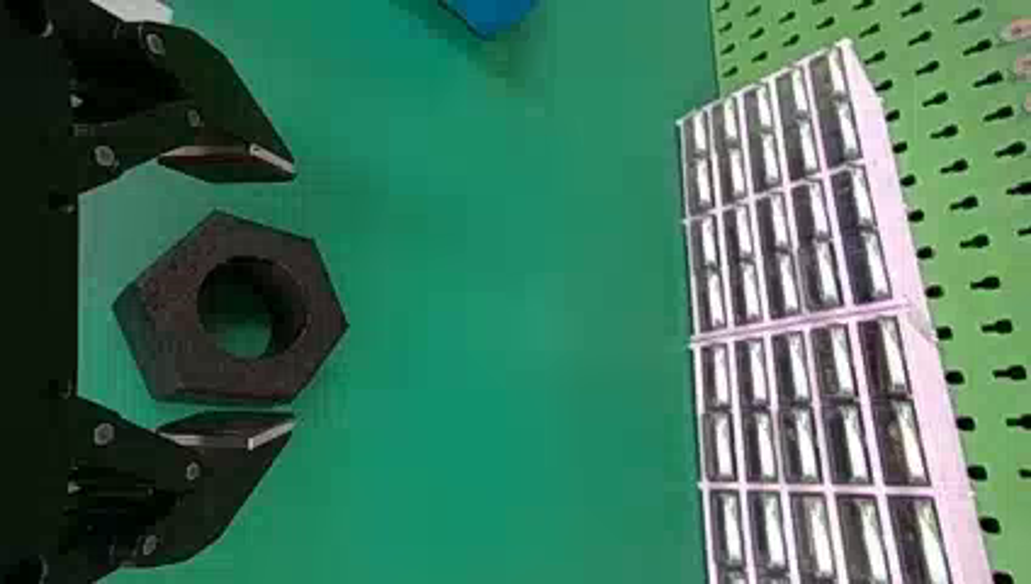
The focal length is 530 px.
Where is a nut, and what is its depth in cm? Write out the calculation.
Position in the image: (234, 249)
Edge pixels: (194, 230), (269, 401)
Size in pixels = √((269 − 194)² + (401 − 230)²) = 187 px
Actual size ≈ 8.3 cm
Distance from the camera = focal length × actual size ÷ size in pixels = 530 × 8.3 ÷ 187 = 23.5 cm
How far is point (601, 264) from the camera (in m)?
0.549
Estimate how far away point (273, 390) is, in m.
0.240
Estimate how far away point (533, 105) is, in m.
0.520
